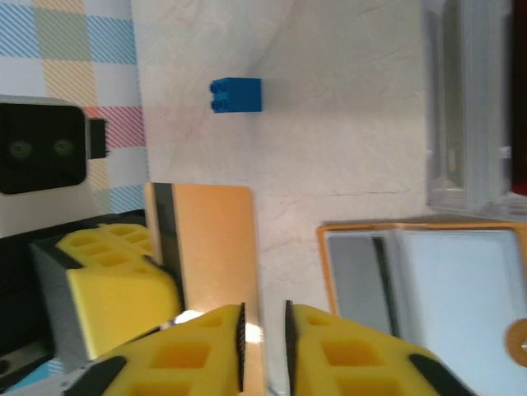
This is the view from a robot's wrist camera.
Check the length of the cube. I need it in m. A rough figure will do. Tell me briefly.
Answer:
It's 0.05m long.
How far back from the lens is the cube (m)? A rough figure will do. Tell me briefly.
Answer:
Somewhere near 0.30m.
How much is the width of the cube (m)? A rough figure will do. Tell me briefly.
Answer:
I'd estimate 0.03m.
